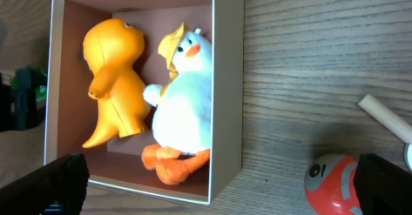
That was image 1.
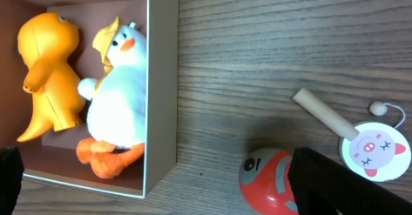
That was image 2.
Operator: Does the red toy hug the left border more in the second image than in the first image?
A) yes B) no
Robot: A
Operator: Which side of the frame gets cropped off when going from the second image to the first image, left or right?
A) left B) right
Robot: B
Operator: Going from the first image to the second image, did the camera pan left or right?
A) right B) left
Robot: A
